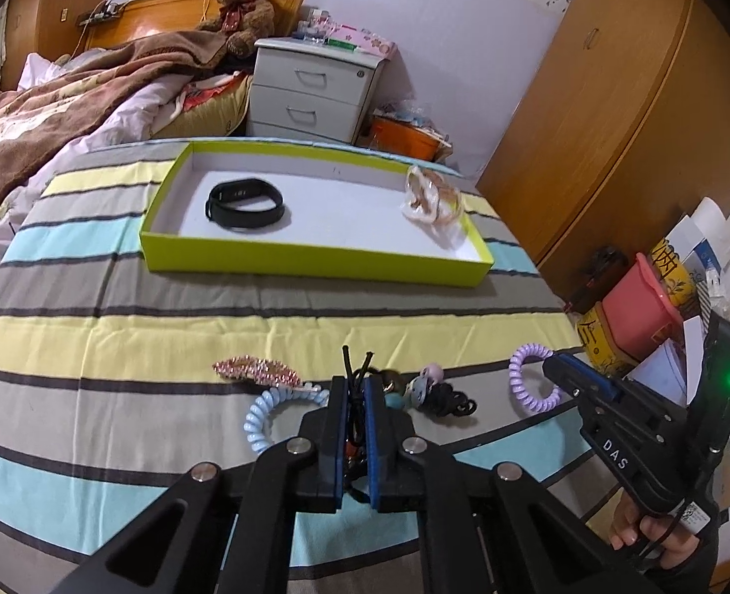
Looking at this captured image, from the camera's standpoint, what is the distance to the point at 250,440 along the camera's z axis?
13.1 centimetres

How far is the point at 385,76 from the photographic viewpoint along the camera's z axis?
1092 mm

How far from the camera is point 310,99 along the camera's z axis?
0.835 m

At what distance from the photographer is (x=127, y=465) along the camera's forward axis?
10.3 centimetres

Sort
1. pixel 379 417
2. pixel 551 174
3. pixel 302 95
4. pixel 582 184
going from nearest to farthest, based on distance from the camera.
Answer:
pixel 379 417 → pixel 582 184 → pixel 551 174 → pixel 302 95

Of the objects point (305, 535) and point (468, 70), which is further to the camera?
point (468, 70)

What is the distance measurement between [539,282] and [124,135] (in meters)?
0.745

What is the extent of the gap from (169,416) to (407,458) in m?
0.130

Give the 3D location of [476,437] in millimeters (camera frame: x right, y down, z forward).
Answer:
(74, 92, 178)

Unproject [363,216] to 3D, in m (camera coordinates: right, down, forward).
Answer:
(-0.001, -0.077, 0.286)

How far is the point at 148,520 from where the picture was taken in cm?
4.0

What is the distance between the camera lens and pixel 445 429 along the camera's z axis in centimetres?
17.6

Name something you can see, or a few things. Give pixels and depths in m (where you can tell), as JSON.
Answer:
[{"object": "white nightstand", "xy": [314, 95], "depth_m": 0.822}, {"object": "green tray", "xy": [308, 260], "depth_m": 0.204}, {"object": "light blue coil tie", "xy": [264, 411]}, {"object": "pink glitter clip", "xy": [254, 369], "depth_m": 0.159}, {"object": "black band", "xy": [243, 204]}, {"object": "wooden wardrobe", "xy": [609, 110]}]

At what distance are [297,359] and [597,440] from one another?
0.594ft

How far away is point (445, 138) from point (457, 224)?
3.912 ft

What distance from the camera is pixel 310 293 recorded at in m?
0.211

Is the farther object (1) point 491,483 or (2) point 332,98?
(2) point 332,98

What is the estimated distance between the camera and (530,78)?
98.0 centimetres
